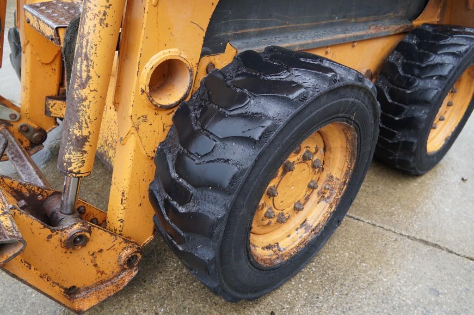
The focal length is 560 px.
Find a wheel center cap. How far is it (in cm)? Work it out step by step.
Position in the image: (292, 186)
Opposite edges: (277, 208), (307, 164)
Apparent span = sqrt((307 - 277)^2 + (208 - 164)^2) = 53 px
Real span: about 14.2 cm
Depth = focal length * real span / apparent span = 560 * 14.2 / 53 = 150.0 cm
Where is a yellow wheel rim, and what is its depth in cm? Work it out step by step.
Position in the image: (303, 193)
Opposite edges: (259, 263), (348, 125)
Apparent span = sqrt((348 - 259)^2 + (263 - 125)^2) = 164 px
Real span: about 44.0 cm
Depth = focal length * real span / apparent span = 560 * 44.0 / 164 = 150.2 cm
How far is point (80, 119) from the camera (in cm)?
117.0
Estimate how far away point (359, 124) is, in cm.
139.6
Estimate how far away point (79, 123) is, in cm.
117.3
